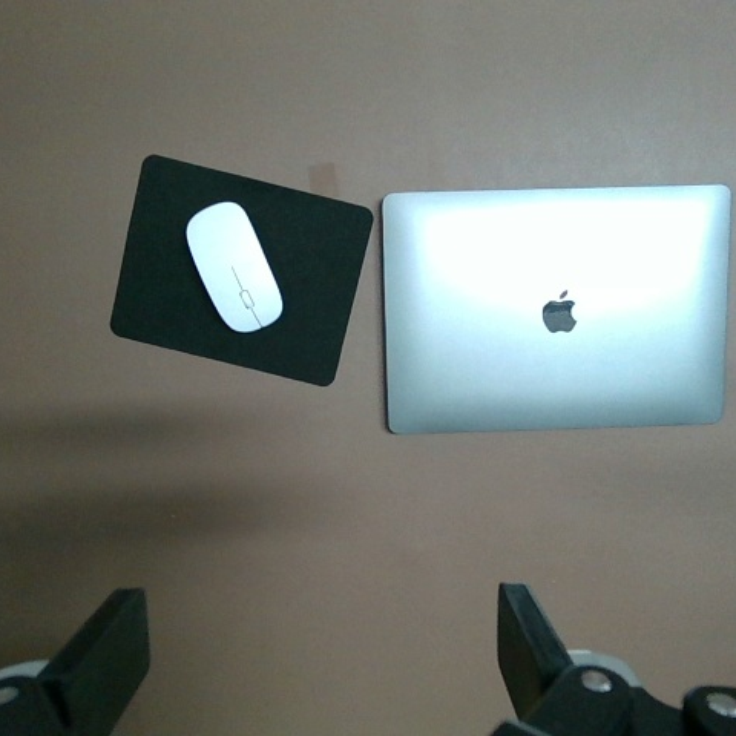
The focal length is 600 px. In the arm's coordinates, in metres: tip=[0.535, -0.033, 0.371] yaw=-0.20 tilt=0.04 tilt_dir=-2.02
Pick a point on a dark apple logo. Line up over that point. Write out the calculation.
Dark apple logo: at (558, 318)
Where the gripper would land: (357, 389)
Error right in the picture ≈ 0.179 m
Error up in the picture ≈ 0.062 m
Picture right, in the arm's axes = (cos(yaw), sin(yaw)) = (cos(-0.20), sin(-0.20)) = (0.980, -0.199)
Picture up, in the arm's axes = (-sin(yaw), cos(yaw)) = (0.199, 0.980)
Move = error right × picture right + error up × picture up = 0.179 × (0.980, -0.199) + 0.062 × (0.199, 0.980) = (0.188, 0.025) m
Target = tip + move = (0.535, -0.033) + (0.188, 0.025) = (0.723, -0.008) m
Distance to move = √(0.188² + 0.025²) = 0.190 m
Lined up to begin with (within 0.02 m)? 0.190 ≥ 0.02, so no
